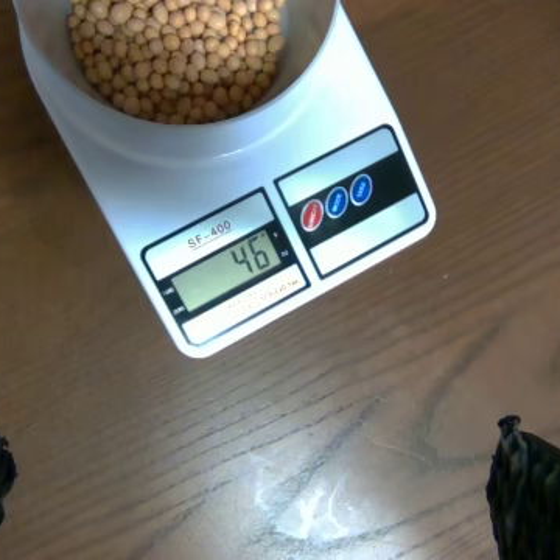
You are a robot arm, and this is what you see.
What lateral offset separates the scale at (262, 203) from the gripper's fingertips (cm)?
Laterally, the scale lies away from the gripper tips by 0.4cm right.
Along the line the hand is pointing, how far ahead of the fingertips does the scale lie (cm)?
The along-axis distance from the fingertips to the scale works out to 16.8cm.
